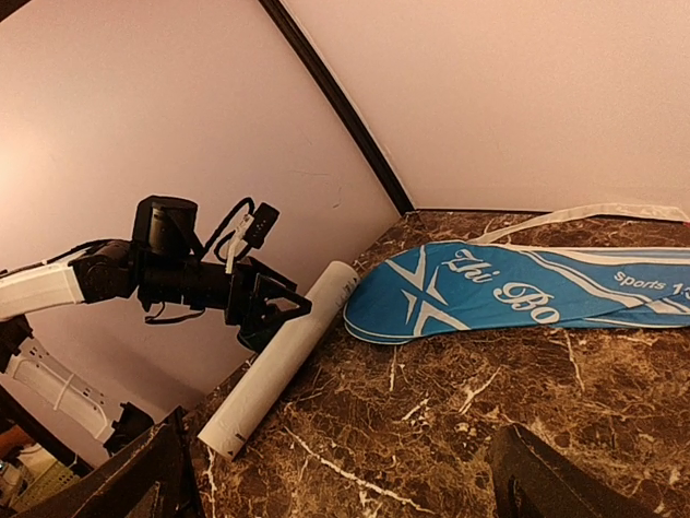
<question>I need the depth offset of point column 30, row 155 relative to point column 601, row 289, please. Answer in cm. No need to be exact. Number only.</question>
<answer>17</answer>
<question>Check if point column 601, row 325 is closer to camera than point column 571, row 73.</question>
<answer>Yes.</answer>
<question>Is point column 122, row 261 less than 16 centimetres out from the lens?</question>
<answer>No.</answer>
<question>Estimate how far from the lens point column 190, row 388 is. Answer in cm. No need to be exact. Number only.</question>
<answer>75</answer>
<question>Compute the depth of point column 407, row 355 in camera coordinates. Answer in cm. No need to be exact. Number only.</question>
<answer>50</answer>
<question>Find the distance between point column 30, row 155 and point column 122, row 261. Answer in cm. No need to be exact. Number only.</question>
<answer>44</answer>
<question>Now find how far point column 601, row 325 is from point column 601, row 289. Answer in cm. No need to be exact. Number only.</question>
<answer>5</answer>
